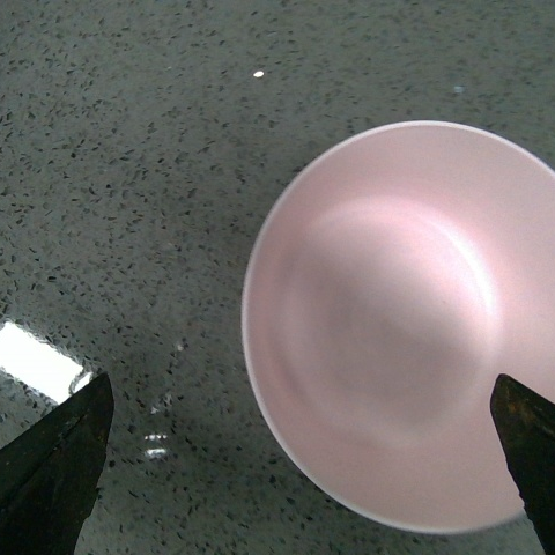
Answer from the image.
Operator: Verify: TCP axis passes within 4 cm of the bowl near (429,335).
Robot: nope
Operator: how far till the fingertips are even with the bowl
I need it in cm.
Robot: 6.4
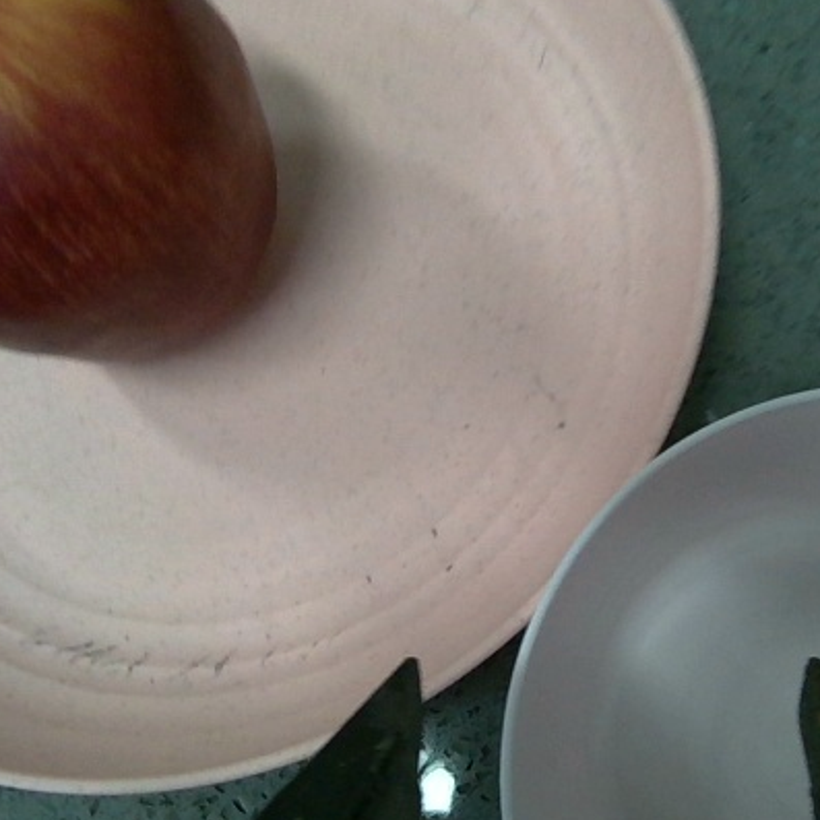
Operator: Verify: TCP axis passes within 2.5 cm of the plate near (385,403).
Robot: nope
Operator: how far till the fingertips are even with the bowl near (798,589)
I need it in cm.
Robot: 5.7
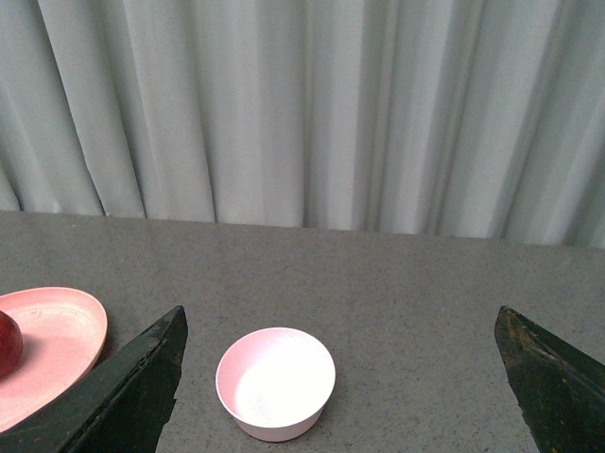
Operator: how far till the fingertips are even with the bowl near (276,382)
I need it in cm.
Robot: 20.6
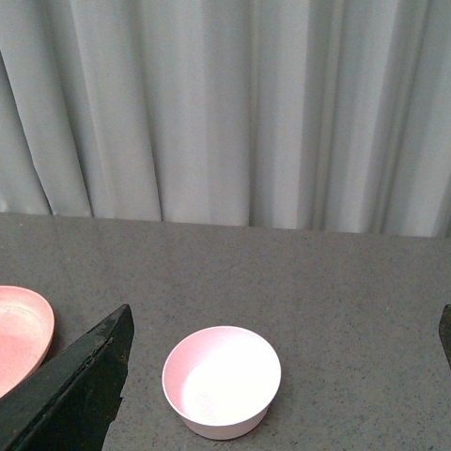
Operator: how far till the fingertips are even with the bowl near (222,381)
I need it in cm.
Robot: 20.5
